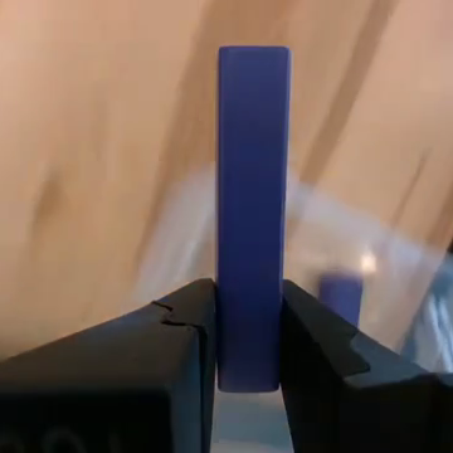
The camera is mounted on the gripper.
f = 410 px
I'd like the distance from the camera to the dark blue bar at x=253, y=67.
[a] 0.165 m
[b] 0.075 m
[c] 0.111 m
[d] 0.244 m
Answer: b
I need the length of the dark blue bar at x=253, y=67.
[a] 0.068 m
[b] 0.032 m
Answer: a
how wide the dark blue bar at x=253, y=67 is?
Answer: 0.013 m
